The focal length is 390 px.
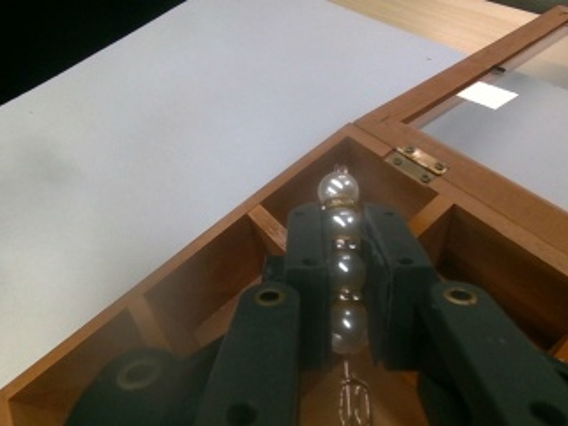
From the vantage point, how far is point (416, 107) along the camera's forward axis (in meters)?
0.196

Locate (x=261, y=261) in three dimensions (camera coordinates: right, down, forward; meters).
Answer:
(-0.011, 0.026, 0.203)

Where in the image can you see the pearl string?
[341,267]

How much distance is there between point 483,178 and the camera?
0.514ft

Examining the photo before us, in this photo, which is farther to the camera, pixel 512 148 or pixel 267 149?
pixel 267 149

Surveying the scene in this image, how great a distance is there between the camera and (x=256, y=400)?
0.047 metres

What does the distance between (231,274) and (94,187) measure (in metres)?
0.162

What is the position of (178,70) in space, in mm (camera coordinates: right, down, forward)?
(-98, -134, 367)

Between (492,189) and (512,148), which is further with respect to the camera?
(512,148)

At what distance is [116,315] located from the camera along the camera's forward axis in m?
0.162

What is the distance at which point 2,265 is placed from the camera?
0.894 ft

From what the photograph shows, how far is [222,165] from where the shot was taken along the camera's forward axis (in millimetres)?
274

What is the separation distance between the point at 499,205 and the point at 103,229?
24.0 cm

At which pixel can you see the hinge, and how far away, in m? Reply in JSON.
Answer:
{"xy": [416, 160], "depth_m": 0.168}

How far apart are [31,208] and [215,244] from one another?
20.7 centimetres

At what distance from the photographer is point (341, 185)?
95mm

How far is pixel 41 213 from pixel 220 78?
0.177m

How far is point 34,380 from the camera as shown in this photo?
0.509 ft

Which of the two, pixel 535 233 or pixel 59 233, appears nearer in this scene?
pixel 535 233
